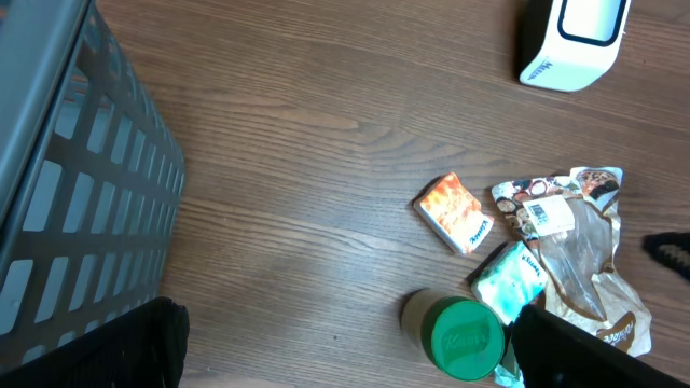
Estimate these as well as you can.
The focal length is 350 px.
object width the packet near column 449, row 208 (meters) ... 0.076
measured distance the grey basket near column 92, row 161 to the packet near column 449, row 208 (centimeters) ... 30.6
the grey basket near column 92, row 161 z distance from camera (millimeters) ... 155
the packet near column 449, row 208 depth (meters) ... 0.365
